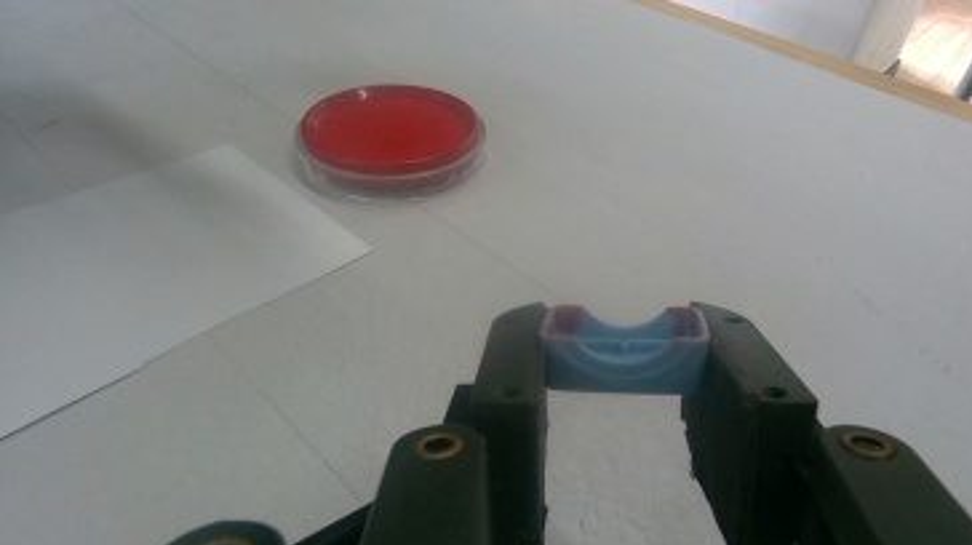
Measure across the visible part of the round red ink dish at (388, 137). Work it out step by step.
Real size ≈ 7.5 cm
Edges: (297, 141), (481, 141)
Size in pixels = 481 − 297 = 184 px
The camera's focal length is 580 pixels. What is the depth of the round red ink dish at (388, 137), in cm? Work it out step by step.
Distance = focal length × real size ÷ size in pixels = 580 × 7.5 ÷ 184 = 23.6 cm
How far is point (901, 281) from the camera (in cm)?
22.8
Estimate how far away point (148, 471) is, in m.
0.145
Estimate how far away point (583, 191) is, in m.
0.255
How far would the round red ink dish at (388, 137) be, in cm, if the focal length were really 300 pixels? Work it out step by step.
Distance = focal length × real size ÷ size in pixels = 300 × 7.5 ÷ 184 = 12.2 cm
